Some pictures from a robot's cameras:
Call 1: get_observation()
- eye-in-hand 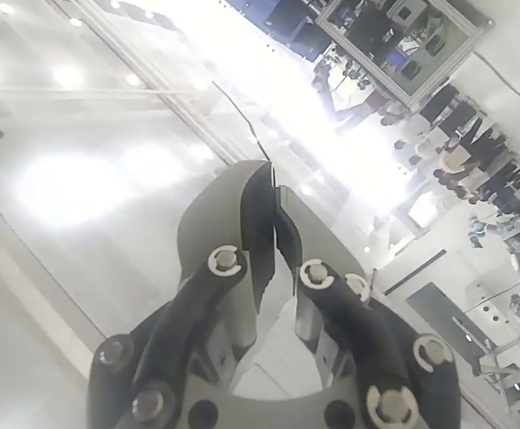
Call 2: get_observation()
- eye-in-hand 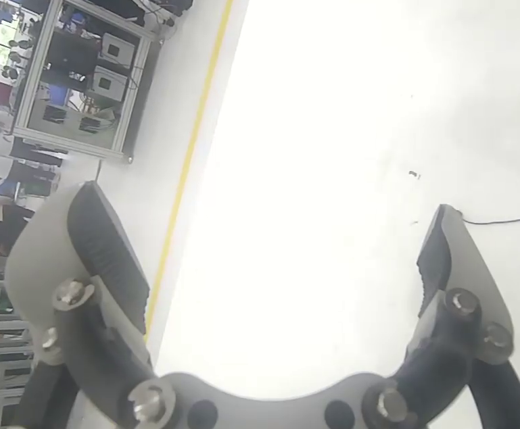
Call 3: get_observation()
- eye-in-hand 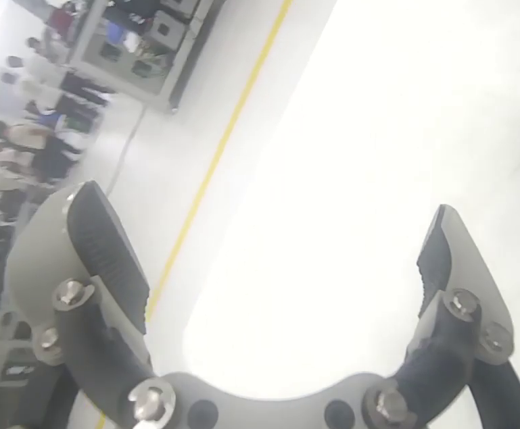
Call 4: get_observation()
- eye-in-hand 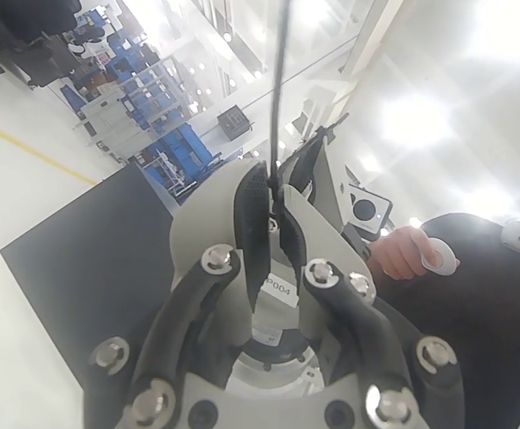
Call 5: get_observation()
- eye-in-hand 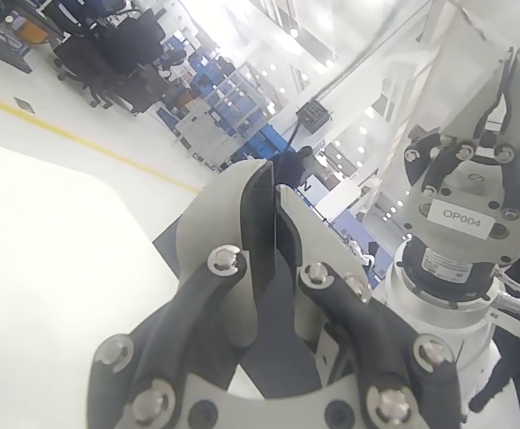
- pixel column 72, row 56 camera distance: 3.09 m
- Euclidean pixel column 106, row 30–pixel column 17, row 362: 3.87 m
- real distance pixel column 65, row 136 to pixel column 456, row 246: 2.66 m
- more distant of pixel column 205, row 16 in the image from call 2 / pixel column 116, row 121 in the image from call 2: pixel column 116, row 121 in the image from call 2
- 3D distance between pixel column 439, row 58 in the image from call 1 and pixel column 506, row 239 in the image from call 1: 2.10 m
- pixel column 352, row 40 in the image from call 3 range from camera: 0.44 m
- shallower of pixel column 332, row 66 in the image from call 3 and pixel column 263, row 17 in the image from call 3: pixel column 332, row 66 in the image from call 3
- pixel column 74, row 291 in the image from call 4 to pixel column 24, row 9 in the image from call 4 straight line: 3.34 m
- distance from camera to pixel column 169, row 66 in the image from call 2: 2.67 m
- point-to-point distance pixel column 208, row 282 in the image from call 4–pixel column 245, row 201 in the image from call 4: 0.04 m
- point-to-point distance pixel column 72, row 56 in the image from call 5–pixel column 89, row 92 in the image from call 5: 0.38 m
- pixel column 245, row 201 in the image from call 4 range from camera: 0.12 m
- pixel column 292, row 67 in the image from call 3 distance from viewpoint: 1.71 m
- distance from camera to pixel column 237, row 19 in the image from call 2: 1.93 m
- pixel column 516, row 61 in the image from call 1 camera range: 2.53 m
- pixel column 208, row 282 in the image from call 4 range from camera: 0.09 m
